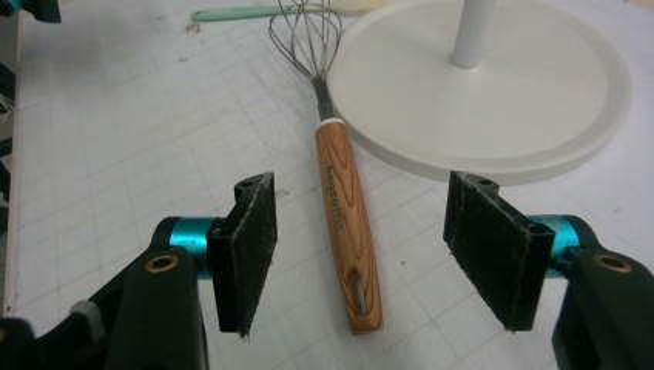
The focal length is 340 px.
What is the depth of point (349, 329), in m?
0.159
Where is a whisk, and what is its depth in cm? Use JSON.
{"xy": [312, 28], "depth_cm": 31.6}
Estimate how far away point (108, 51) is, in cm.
33.2
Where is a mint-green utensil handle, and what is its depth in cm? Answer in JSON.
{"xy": [215, 16], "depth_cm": 34.0}
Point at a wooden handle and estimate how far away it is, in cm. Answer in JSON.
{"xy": [350, 235], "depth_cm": 16.7}
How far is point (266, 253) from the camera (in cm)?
9.2
